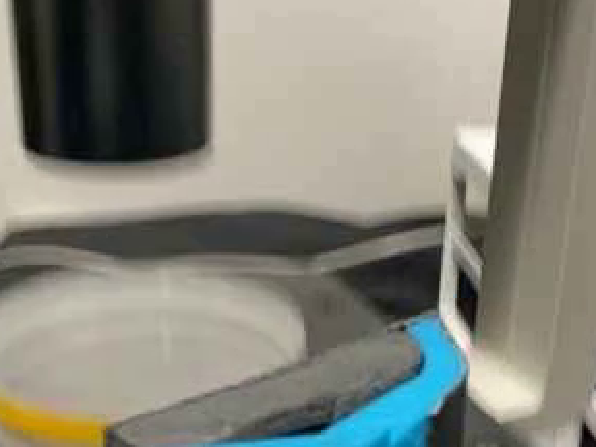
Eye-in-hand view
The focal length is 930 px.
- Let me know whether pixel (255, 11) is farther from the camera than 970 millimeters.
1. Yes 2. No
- 2
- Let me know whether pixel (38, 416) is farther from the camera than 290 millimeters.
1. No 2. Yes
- 1
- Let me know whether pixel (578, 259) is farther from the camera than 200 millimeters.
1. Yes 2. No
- 1
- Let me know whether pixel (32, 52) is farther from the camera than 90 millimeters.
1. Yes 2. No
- 1
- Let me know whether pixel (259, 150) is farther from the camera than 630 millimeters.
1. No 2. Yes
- 2
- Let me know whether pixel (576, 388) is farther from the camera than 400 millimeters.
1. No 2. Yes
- 1
